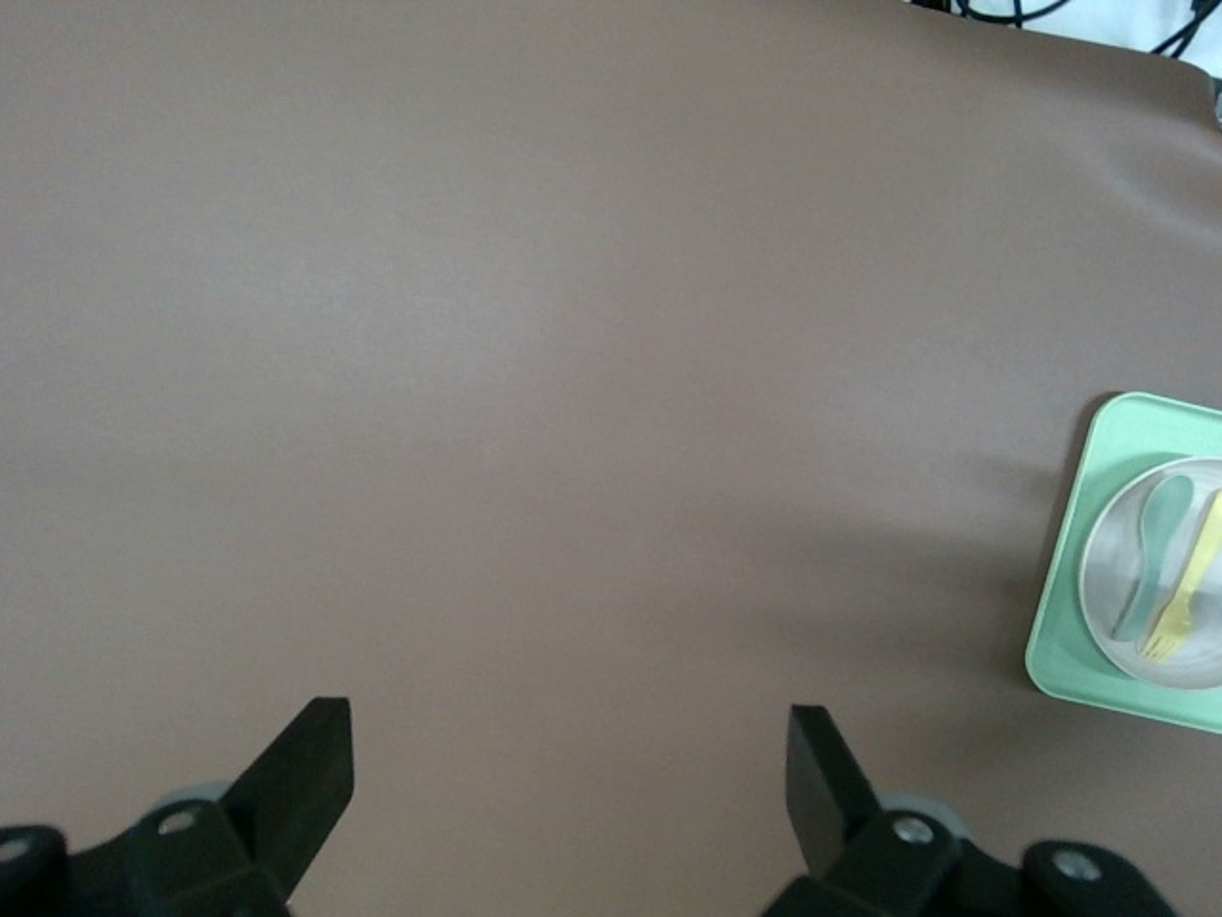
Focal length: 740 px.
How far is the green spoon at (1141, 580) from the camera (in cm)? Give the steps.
Actual span: about 14.3 cm
Edges: (1122, 640), (1176, 477)
Span in the image = sqrt((1176 - 1122)^2 + (640 - 477)^2) = 172 px
Distance = focal length * actual span / span in the image = 740 * 14.3 / 172 = 61.5 cm
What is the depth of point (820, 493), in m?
0.620
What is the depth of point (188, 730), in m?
0.625
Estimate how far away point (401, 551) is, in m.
0.617
